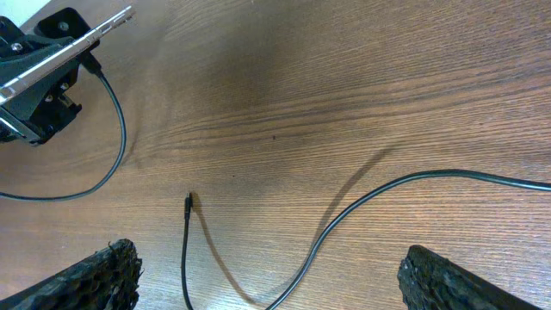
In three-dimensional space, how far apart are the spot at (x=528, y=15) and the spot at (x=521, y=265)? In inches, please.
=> 6.8 in
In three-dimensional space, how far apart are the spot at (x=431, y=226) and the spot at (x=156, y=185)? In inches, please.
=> 12.7 in
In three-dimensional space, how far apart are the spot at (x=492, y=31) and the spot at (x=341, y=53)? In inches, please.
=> 4.5 in
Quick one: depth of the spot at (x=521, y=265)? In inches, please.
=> 7.1 in
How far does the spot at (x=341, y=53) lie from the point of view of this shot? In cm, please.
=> 26.3 cm
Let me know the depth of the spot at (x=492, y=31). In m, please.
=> 0.204 m
